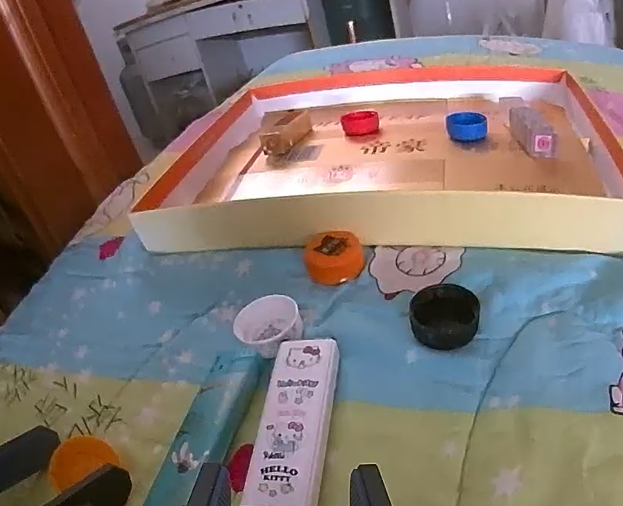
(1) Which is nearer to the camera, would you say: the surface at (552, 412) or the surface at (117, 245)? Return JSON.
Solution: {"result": "surface at (552, 412)"}
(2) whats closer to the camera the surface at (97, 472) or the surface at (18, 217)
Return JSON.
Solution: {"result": "surface at (97, 472)"}
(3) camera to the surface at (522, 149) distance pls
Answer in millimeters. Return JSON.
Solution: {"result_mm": 304}
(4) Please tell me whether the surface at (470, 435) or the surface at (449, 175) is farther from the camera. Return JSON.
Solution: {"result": "surface at (449, 175)"}
